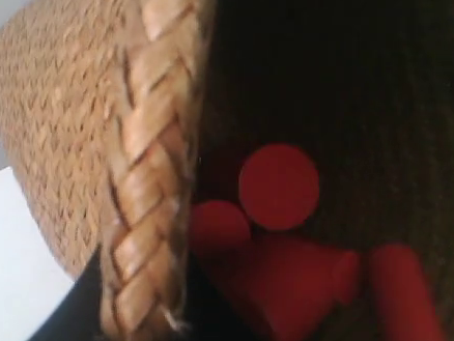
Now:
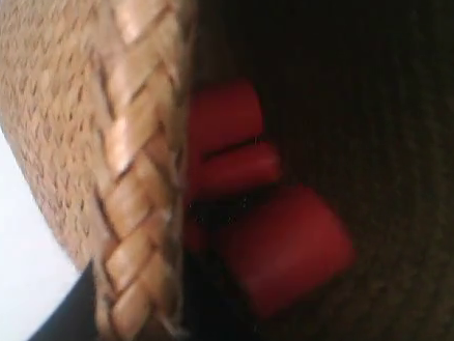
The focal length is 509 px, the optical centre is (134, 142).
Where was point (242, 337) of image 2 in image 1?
on the gripper
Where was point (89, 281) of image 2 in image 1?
on the gripper
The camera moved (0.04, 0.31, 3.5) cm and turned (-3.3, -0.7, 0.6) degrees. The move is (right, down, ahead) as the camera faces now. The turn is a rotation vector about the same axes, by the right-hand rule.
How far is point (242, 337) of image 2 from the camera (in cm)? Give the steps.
Match in image 1: it moves with the camera, so can't triangulate
Depth by eye ≈ 7.8 cm
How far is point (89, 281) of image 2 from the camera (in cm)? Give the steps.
Match in image 1: it moves with the camera, so can't triangulate
Depth by eye ≈ 9.4 cm
